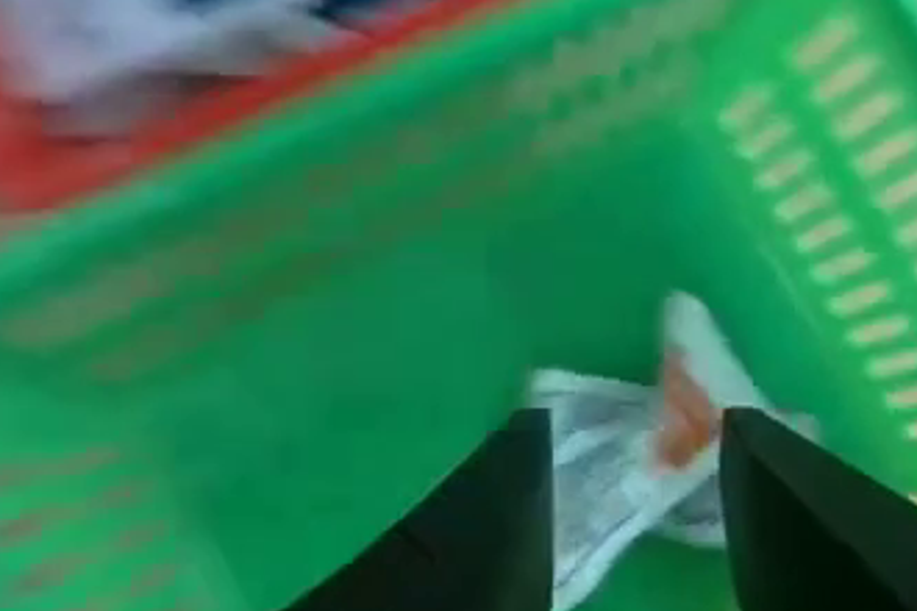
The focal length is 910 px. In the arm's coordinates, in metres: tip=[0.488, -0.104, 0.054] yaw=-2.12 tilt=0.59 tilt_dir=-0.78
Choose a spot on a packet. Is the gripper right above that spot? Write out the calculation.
Packet: at (632, 442)
Where the gripper would land: (587, 473)
Gap right in the image ~ 0.009 m
Gap up in the image ~ 0.005 m
Image right, in the arm's axes = (cos(yaw), sin(yaw)) = (cos(-2.12), sin(-2.12)) = (-0.522, -0.853)
Image up, in the arm's axes = (-sin(yaw), cos(yaw)) = (0.853, -0.522)
Move = gap right * image right + gap up * image up = 0.009 * (-0.522, -0.853) + 0.005 * (0.853, -0.522) = (0.000, -0.010) m
Goal = tip + move = (0.488, -0.104) + (0.000, -0.010) = (0.488, -0.114) m
Length of the move = sqrt(0.000**2 + (-0.010)**2) = 0.010 m
Lined up (within 0.02 m)? 0.010 < 0.02, so yes
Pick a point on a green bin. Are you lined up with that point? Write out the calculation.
Green bin: at (910, 254)
Where the gripper would land: (587, 473)
Gap right in the image ~ 0.054 m
Gap up in the image ~ 0.036 m
Image right, in the arm's axes = (cos(yaw), sin(yaw)) = (cos(-2.12), sin(-2.12)) = (-0.522, -0.853)
Image up, in the arm's axes = (-sin(yaw), cos(yaw)) = (0.853, -0.522)
Move = gap right * image right + gap up * image up = 0.054 * (-0.522, -0.853) + 0.036 * (0.853, -0.522) = (0.003, -0.065) m
Goal = tip + move = (0.488, -0.104) + (0.003, -0.065) = (0.491, -0.169) m
Length of the move = sqrt(0.003**2 + (-0.065)**2) = 0.065 m
Lined up (within 0.02 m)? 0.065 >= 0.02, so no
